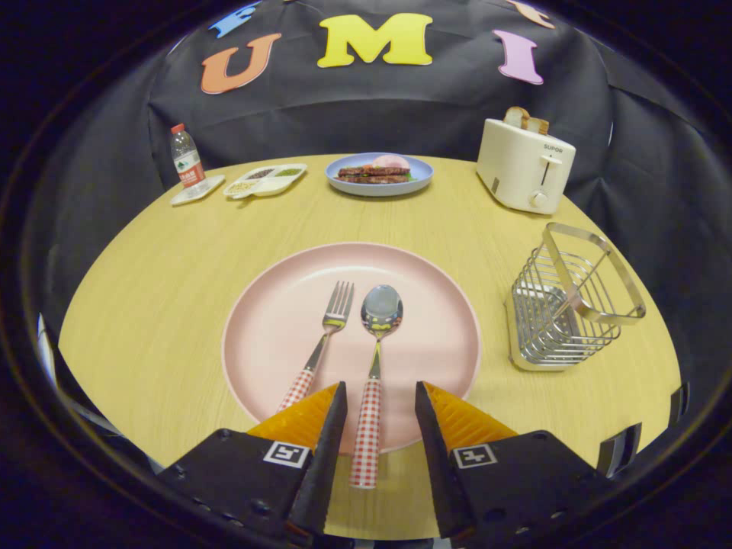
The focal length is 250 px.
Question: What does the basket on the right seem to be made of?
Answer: It seems to be made of shiny metal wire.

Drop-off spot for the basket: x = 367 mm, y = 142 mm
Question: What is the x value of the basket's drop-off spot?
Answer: 367 mm

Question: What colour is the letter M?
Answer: Yellow

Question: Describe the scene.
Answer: A gripper reaches over a round, light wooden table set with tableware, food, a toaster, a wire basket and a bottle. A fork and a spoon with checked handles lie on a large pink plate in front. Behind the table, colourful letters hang on a dark backdrop.

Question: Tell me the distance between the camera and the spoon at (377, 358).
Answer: 16.8 cm.

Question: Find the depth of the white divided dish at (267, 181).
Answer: 41.3 cm.

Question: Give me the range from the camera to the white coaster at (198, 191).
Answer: 42.2 cm.

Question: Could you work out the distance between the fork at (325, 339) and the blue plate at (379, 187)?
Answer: 26.6 cm.

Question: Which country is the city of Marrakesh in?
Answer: Morocco

